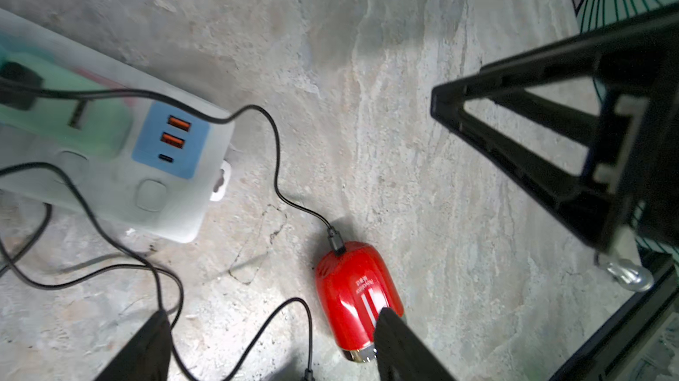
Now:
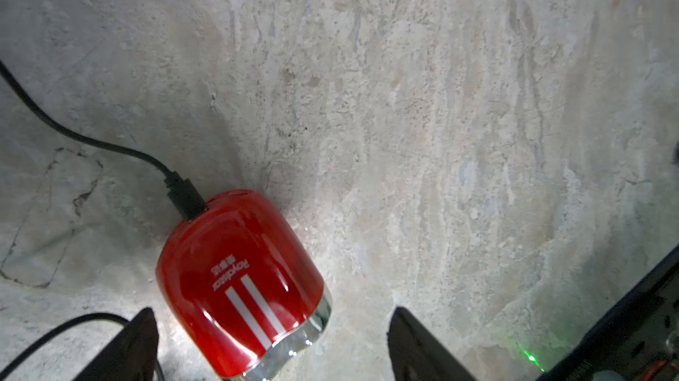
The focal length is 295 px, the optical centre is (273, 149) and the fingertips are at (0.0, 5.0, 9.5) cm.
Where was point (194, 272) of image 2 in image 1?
[345, 283]
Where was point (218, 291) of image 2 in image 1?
[358, 295]
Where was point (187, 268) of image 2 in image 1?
[340, 280]
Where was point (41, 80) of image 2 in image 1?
[267, 167]
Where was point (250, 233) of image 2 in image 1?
[373, 265]
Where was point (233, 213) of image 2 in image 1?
[364, 252]
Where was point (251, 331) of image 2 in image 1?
[369, 323]
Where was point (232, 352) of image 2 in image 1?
[357, 334]
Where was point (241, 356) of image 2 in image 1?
[362, 338]
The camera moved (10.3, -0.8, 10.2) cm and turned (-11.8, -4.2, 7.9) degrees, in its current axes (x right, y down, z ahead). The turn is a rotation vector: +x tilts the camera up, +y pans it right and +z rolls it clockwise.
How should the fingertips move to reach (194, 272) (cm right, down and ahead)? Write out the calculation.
In image 1: (345, 283)
Lens distortion: small
Corrected for the turn = (345, 283) rotated by (11.8, 4.2, -7.9) degrees = (376, 206)
Shift in x = 376 - 194 = 182 px
Pixels from centre = 376 - 273 = 103 px
Depth = (focal length * move right - pixels from centre * move ahead) / shift = (295 * 10.3 - 103 * 10.2) / 182 = (3038.5 - 1050.6) / 182 = 1987.9 / 182 = 10.9 cm
Right of the camera ≈ -2.9 cm
Down from the camera ≈ 4.2 cm
From the fingertips = (right, down, depth) - fingertips = (-2.9, 4.2, 10.9) - (0.0, 5.0, 9.5) = (-2.9, -0.8, 1.4) cm
Would closing now pinch that exact spot? no
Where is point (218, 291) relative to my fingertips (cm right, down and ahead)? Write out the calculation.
In image 1: (358, 295)
Lens distortion: small
Corrected for the turn = (358, 295) rotated by (11.8, 4.2, -7.9) degrees = (389, 215)
Shift in x = 389 - 218 = 171 px
Pixels from centre = 389 - 273 = 116 px
Depth = (focal length * move right - pixels from centre * move ahead) / shift = (295 * 10.3 - 116 * 10.2) / 171 = (3038.5 - 1183.2) / 171 = 1855.3 / 171 = 10.8 cm
Right of the camera ≈ -2.0 cm
Down from the camera ≈ 4.9 cm
From the fingertips = (right, down, depth) - fingertips = (-2.0, 4.9, 10.8) - (0.0, 5.0, 9.5) = (-2.0, -0.1, 1.3) cm
Would closing now pinch that exact spot? maybe
